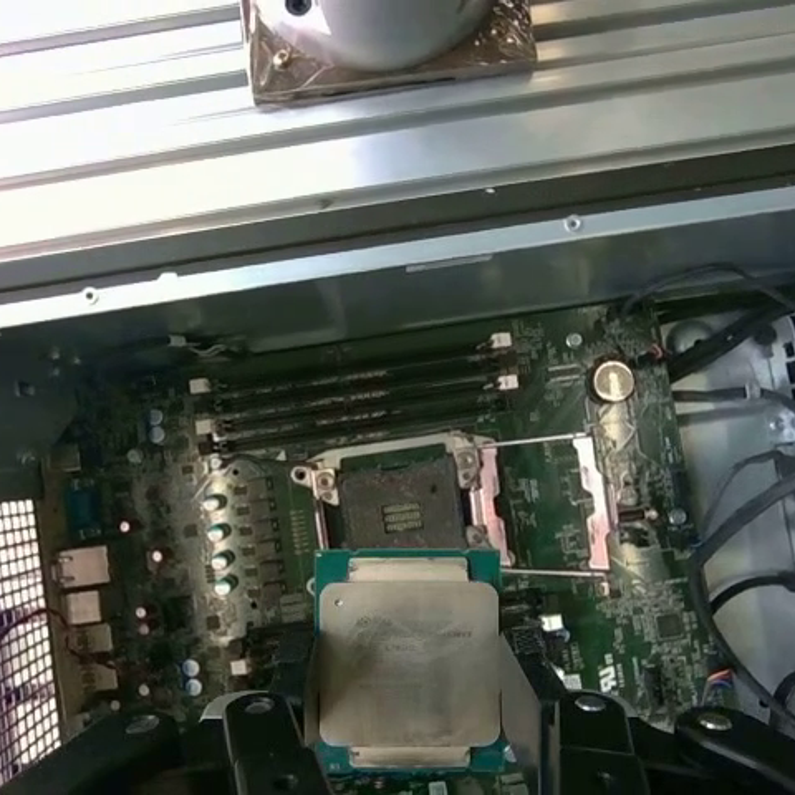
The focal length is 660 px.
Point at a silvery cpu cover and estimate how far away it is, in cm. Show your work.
Location: (312, 48)
Edges: (249, 52), (535, 52)
Size in pixels = 535 − 249 = 286 px
True size ≈ 15.7 cm
Depth = focal length × true size / size in pixels = 660 × 15.7 / 286 = 36.2 cm
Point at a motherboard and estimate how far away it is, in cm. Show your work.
Location: (517, 438)
Edges: (55, 573), (690, 510)
Size in pixels = √((690 − 55)² + (573 − 510)²) = 638 px
True size ≈ 30.4 cm
Depth = focal length × true size / size in pixels = 660 × 30.4 / 638 = 31.4 cm
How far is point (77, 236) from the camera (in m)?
0.366
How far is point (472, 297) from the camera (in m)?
0.287
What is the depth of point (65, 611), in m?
0.298
